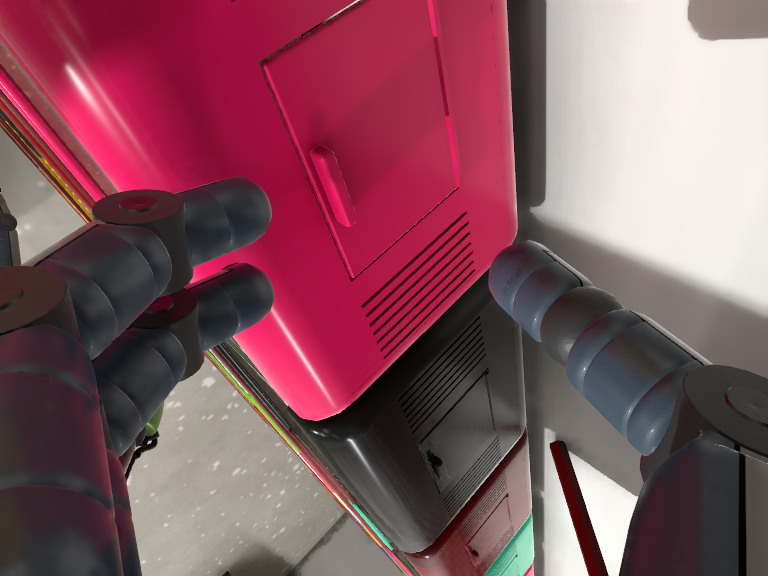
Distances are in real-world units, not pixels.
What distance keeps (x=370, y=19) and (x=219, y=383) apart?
1.902m

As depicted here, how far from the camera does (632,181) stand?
0.736 feet

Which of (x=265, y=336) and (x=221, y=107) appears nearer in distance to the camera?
(x=221, y=107)

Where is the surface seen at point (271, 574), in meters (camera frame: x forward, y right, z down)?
(2.782, -0.613, 1.560)

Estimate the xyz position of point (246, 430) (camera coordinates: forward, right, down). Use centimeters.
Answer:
(211.5, -56.9, 59.0)

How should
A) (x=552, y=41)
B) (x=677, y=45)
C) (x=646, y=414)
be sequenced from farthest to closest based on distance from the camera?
(x=552, y=41)
(x=677, y=45)
(x=646, y=414)

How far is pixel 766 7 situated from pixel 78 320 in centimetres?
19.5

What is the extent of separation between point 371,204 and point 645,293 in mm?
168

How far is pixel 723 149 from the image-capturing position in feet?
0.612

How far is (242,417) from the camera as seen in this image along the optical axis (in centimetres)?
206.3

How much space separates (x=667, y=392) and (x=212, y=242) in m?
0.088

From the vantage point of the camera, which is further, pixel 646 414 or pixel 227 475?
pixel 227 475

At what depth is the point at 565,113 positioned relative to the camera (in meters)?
0.226

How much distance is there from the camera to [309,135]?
5.72 inches

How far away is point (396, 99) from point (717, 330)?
0.194m

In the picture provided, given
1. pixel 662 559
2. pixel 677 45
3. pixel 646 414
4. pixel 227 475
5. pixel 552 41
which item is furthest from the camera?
pixel 227 475

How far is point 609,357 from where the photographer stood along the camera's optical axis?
0.093 m

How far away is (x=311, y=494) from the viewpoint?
270.0cm

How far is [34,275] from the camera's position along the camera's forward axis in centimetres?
7.3

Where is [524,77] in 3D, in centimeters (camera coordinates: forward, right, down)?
(23.0, 6.3, -9.5)

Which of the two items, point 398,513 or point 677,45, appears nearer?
point 677,45

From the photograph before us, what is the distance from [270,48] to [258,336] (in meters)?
0.093

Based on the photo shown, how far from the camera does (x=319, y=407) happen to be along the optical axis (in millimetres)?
216
